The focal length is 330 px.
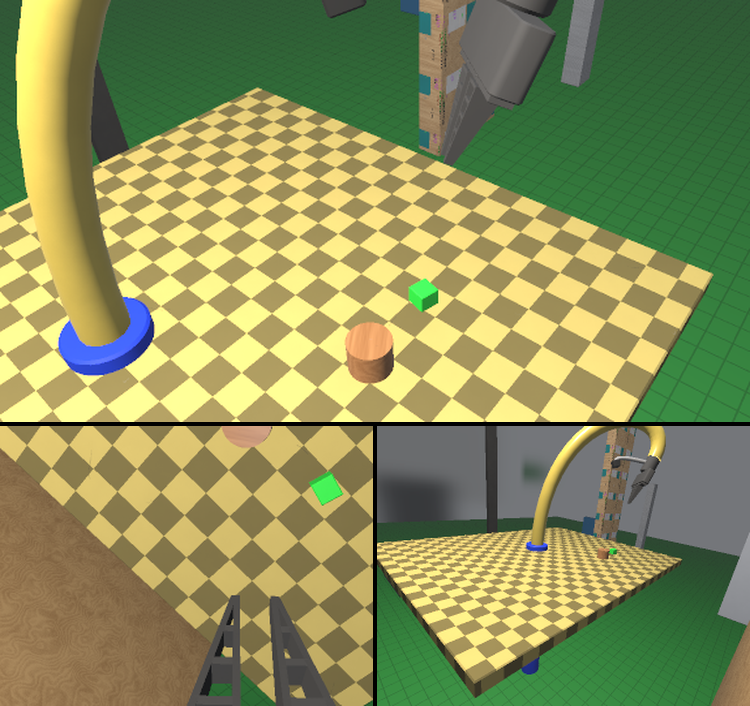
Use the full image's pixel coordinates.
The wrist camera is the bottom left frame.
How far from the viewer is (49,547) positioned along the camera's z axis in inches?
30.65

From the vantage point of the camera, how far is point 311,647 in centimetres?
38.1

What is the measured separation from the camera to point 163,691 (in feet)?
2.42

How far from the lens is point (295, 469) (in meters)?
0.31

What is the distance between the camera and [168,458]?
337 mm

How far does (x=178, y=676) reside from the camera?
0.79 metres

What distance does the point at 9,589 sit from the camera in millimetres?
654

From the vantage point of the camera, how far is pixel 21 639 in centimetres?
61.3
